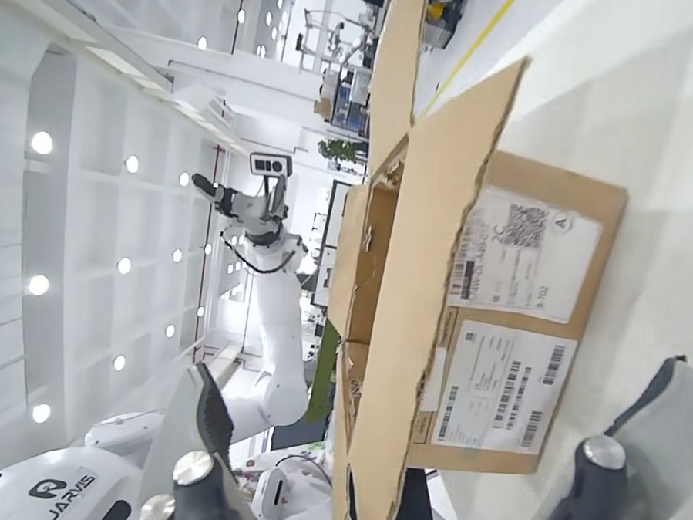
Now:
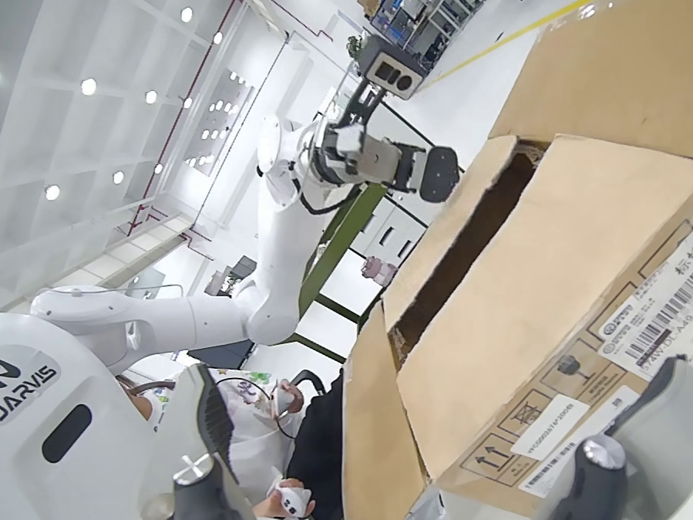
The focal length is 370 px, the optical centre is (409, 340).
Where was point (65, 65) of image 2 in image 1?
[100, 255]
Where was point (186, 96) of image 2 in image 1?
[205, 244]
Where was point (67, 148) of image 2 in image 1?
[122, 321]
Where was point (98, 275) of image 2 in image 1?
hidden
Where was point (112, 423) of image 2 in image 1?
hidden
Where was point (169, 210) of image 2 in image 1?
[220, 342]
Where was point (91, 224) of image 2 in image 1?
[158, 378]
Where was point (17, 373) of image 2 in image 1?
[64, 485]
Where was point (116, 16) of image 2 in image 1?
[128, 202]
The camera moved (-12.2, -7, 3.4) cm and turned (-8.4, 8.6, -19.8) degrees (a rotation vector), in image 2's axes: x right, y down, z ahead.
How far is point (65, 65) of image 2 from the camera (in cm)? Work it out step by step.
Match in image 1: (100, 255)
Lens distortion: too large to triangulate
Estimated depth ≈ 364.3 cm
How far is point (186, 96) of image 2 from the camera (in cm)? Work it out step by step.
Match in image 1: (205, 244)
Lens distortion: too large to triangulate
Estimated depth ≈ 562.9 cm
